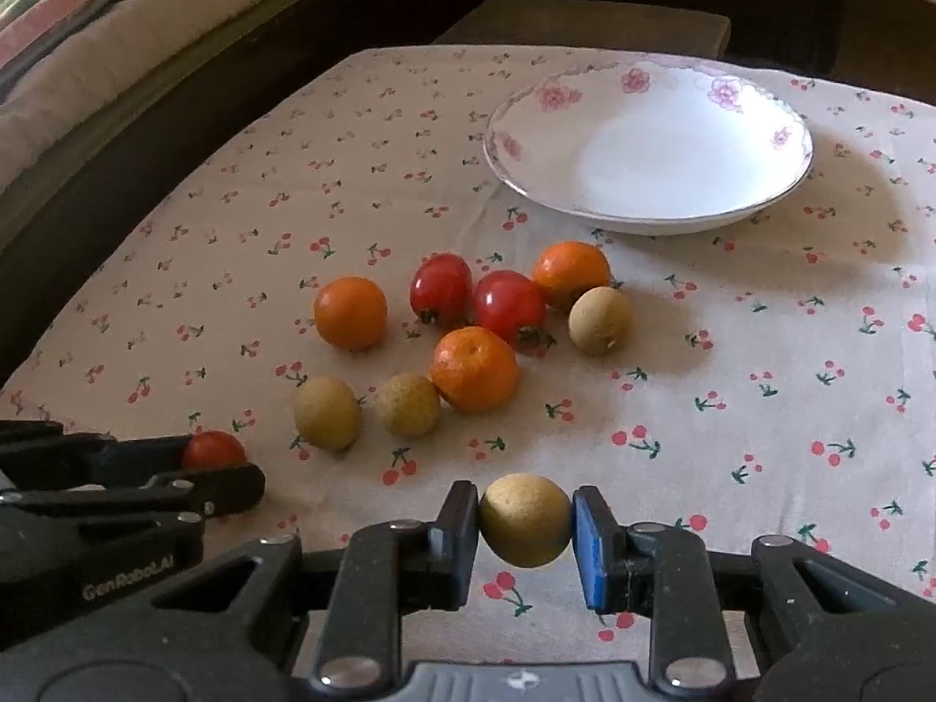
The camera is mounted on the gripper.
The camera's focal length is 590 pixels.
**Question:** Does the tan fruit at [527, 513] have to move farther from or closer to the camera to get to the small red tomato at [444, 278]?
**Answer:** farther

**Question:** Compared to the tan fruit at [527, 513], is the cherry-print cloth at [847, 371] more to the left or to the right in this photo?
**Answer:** right

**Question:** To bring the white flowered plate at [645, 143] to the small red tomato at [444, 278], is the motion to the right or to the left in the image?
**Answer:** left

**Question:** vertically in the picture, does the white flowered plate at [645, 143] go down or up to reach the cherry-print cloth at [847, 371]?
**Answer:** down

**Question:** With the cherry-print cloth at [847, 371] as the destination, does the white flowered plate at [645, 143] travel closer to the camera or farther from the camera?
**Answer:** closer

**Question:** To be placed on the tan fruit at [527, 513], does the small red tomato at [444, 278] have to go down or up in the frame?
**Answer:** down

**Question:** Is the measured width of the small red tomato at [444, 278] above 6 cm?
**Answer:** no

